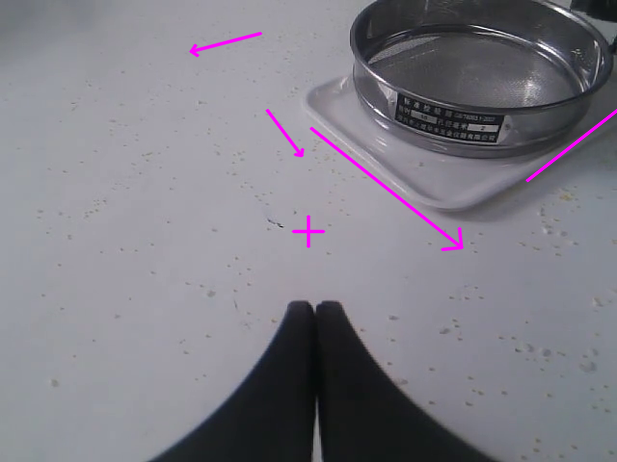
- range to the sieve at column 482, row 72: 42.9 centimeters.
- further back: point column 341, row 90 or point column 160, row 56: Point column 160, row 56.
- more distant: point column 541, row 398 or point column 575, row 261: Point column 575, row 261.
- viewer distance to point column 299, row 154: 37.5 centimeters.
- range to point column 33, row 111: 43.1 centimeters.
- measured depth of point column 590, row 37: 38.3 centimeters.
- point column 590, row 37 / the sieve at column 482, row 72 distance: 8.4 centimeters.
